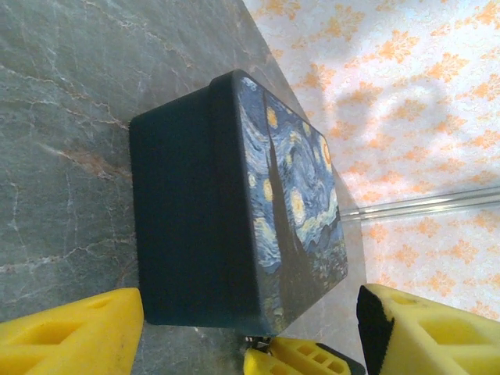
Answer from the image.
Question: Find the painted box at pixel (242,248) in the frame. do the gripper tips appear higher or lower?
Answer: lower

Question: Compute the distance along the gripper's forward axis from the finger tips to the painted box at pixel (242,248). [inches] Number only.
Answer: 1.6

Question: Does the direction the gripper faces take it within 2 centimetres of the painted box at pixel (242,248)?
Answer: yes

